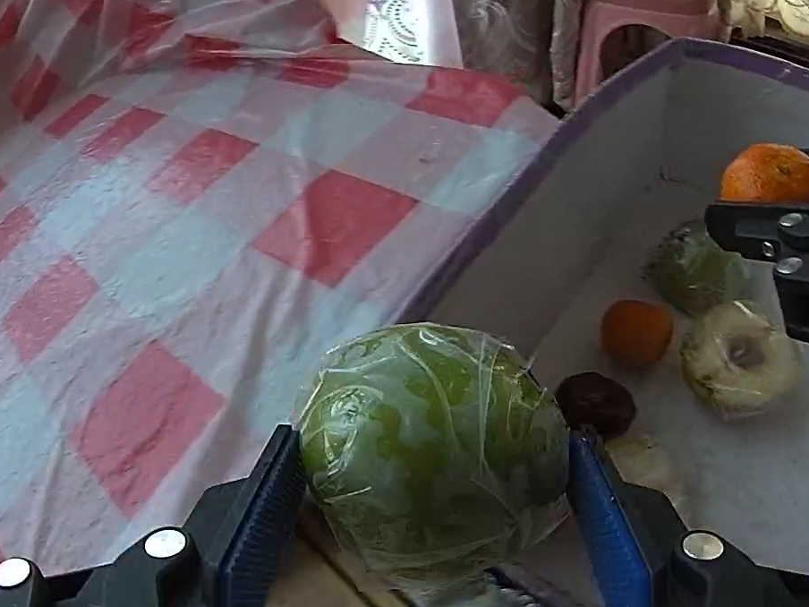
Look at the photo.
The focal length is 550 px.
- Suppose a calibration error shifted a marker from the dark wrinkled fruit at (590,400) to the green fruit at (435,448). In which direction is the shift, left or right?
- Left.
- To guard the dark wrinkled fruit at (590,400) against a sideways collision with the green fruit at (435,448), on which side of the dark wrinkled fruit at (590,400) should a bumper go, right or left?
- Left.
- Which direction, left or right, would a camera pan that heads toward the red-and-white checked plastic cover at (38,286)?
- Left.
